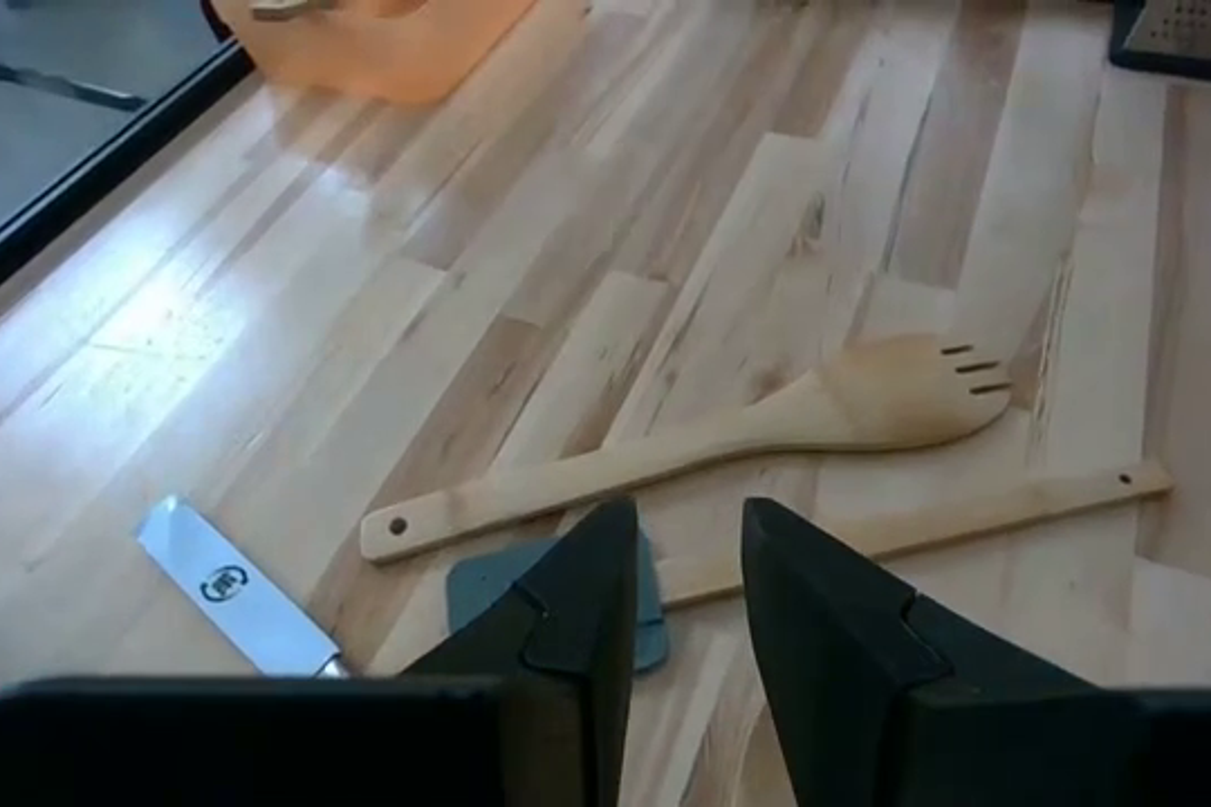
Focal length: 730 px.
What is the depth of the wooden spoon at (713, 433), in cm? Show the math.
Real size ≈ 28.3 cm
Edge pixels: (406, 500), (1002, 372)
Apparent size = sqrt((1002 - 406)^2 + (500 - 372)^2) = 610 px
Depth = focal length * real size / apparent size = 730 * 28.3 / 610 = 33.9 cm
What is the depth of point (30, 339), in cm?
42.1
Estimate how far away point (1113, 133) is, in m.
0.428
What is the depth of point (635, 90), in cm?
50.1
